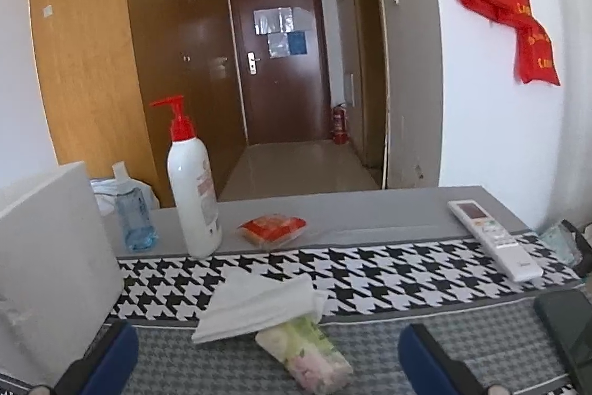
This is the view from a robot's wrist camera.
Horizontally speaking, is the orange-red packet at pixel (273, 229) between the white remote and the right edge of the image?
=> No.
If the white pump bottle at pixel (193, 201) and the soft pastel packet at pixel (310, 358) were towed in a line straight toward the camera, would the soft pastel packet at pixel (310, 358) be in front?
=> Yes.
Which way, left or right, would the white remote travel in the picture if someone kicked it straight away from the soft pastel packet at pixel (310, 358)?
=> Right.
If an object at the centre and the white pump bottle at pixel (193, 201) were listed from right to left, would the white pump bottle at pixel (193, 201) be listed after or before the centre object?
=> After.
If you cut the photo vertically between the soft pastel packet at pixel (310, 358) and the small blue bottle at pixel (133, 217), would the small blue bottle at pixel (133, 217) be on the right-hand piece?
=> No.
Were the two exactly the same model, which would appear tinier in this gripper's view, the white remote or the soft pastel packet at pixel (310, 358)?
=> The white remote.
